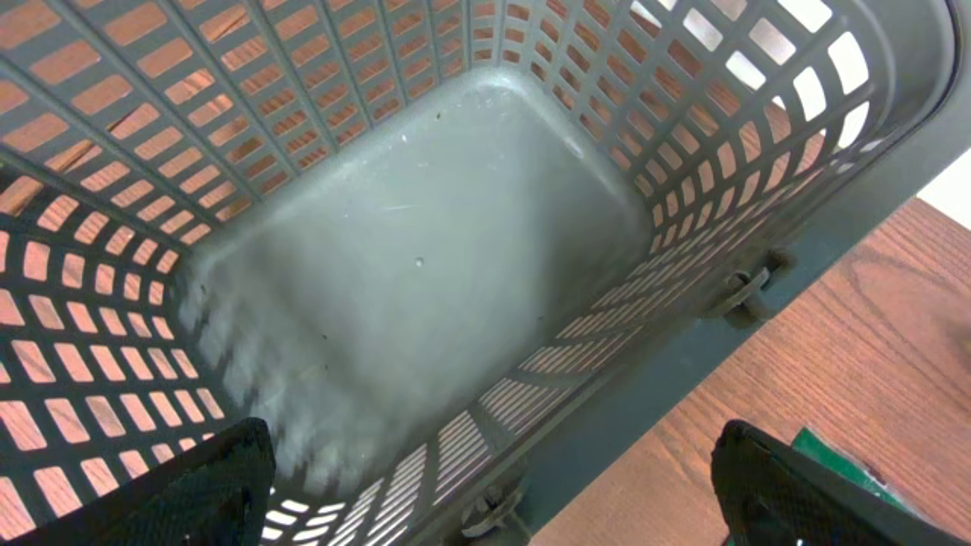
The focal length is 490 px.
To be in line with the grey basket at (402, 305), the fingertips should slide 6.8 centimetres to the left.
Looking down the gripper's axis, the fingertips are behind the grey basket by 27.0 centimetres.
